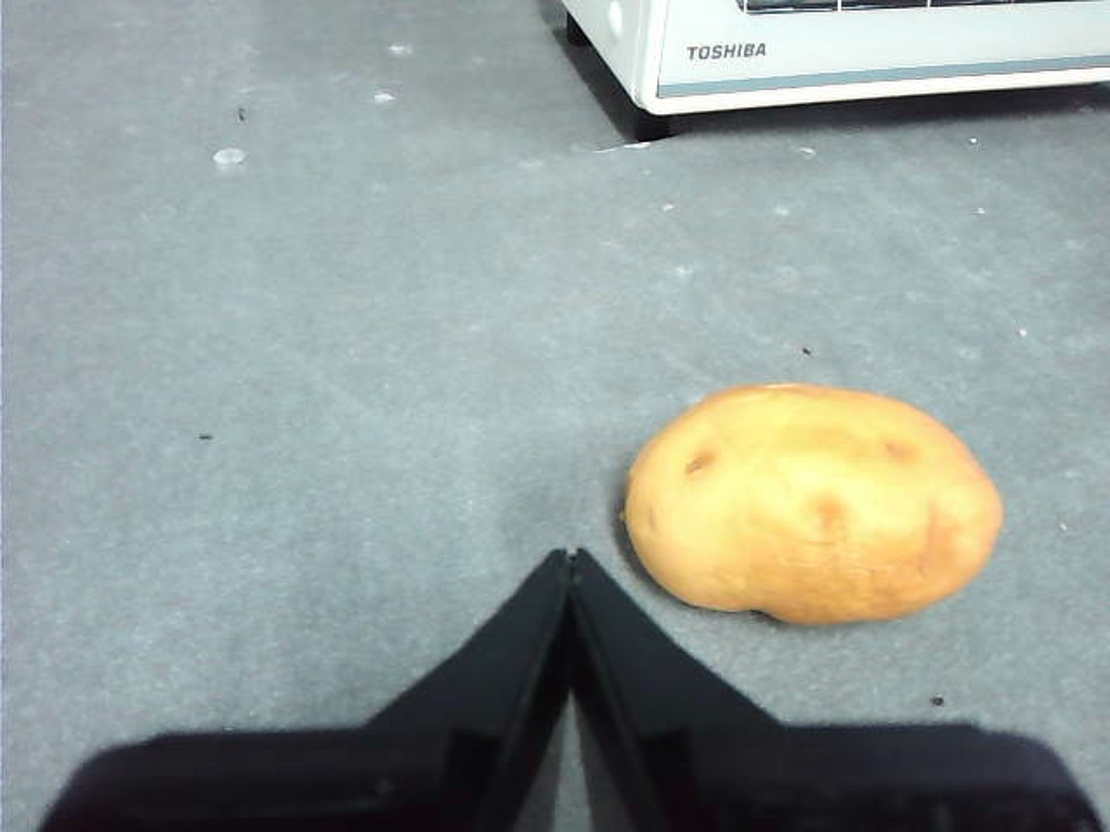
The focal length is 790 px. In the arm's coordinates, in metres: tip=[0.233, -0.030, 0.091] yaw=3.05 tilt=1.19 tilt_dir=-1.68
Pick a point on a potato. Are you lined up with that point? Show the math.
Potato: at (812, 503)
Going straight down, the gripper lands at: (557, 827)
Gap right in the picture ≈ 0.059 m
Gap up in the picture ≈ 0.055 m
Picture right, in the arm's axes = (cos(yaw), sin(yaw)) = (cos(3.05), sin(3.05)) = (-0.996, 0.091)
Picture up, in the arm's axes = (-sin(yaw), cos(yaw)) = (-0.091, -0.996)
Move = gap right × picture right + gap up × picture up = 0.059 × (-0.996, 0.091) + 0.055 × (-0.091, -0.996) = (-0.064, -0.049) m
Goal = tip + move = (0.233, -0.030) + (-0.064, -0.049) = (0.169, -0.079) m
Distance to move = √((-0.064)² + (-0.049)²) = 0.081 m
Lined up (within 0.02 m)? 0.081 ≥ 0.02, so no
